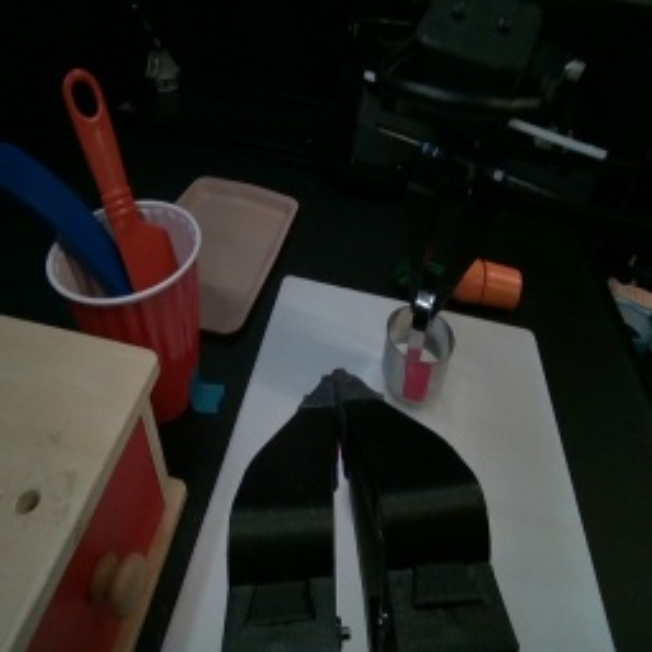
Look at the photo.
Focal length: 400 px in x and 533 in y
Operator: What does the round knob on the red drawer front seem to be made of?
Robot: The knob seems to be made of wood.
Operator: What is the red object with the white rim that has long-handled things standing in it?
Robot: It is a red cup that looks like a disposable party cup.
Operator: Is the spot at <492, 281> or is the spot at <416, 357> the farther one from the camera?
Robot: the spot at <492, 281>
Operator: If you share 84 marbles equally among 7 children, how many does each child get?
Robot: Each child gets 12 marbles.
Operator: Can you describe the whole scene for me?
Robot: A black two-fingered gripper reaches over a white board on a dark table, with a small metal container near its tip. To the left are a wooden box with a red front, a red cup holding orange and blue items, and a shallow pinkish-tan tray. Dark robotic-looking equipment stands in the dim background, and an orange object lies near the far edge of the board.
